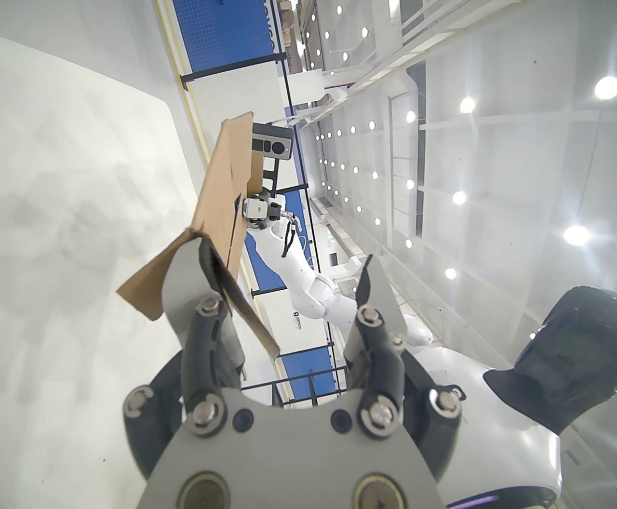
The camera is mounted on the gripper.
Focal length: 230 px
- sensor-to-spot at pixel 536,431 distance: 1.1 feet
- the spot at pixel 489,265/the spot at pixel 194,295 closer to camera: the spot at pixel 194,295
- farther of the spot at pixel 429,305 and the spot at pixel 424,415: the spot at pixel 429,305
- the spot at pixel 325,150 depth estimate: 22.6 feet
- the spot at pixel 396,79 observed depth: 13.8 feet
